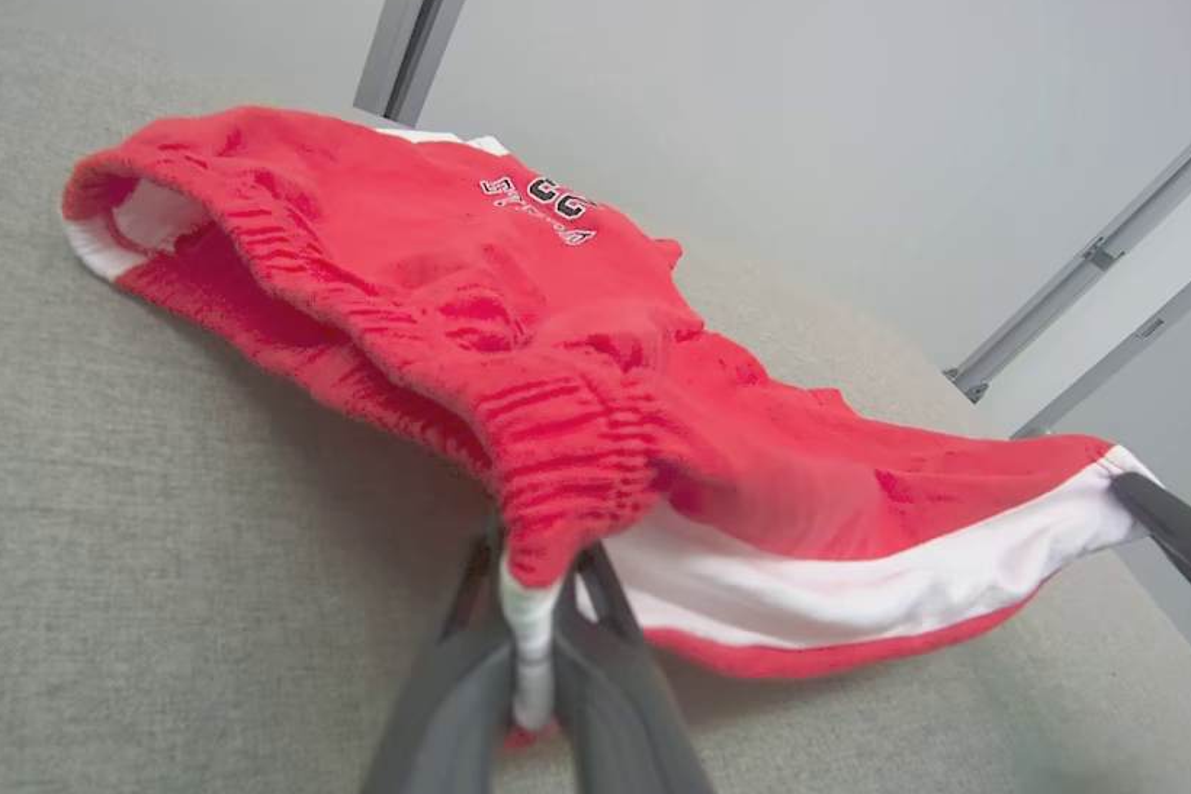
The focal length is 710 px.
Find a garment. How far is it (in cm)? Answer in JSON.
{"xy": [882, 545], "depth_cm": 21.4}
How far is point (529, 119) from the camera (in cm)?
70.9
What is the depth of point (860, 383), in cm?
42.0
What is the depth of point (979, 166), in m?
0.881
